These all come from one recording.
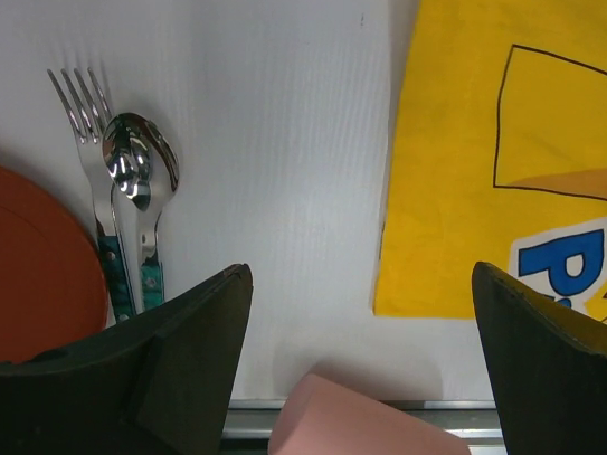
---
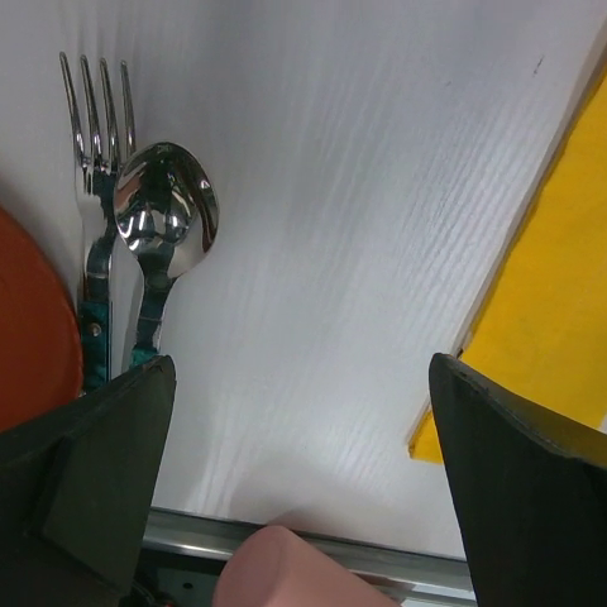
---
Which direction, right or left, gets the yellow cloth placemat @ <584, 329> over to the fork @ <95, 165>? left
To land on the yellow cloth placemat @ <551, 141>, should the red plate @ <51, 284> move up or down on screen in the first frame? up
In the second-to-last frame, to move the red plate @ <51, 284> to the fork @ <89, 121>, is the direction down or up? up
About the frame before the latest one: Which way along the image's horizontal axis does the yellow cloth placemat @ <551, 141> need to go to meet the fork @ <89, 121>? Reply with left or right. left
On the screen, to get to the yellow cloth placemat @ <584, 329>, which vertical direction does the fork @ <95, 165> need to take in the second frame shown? down
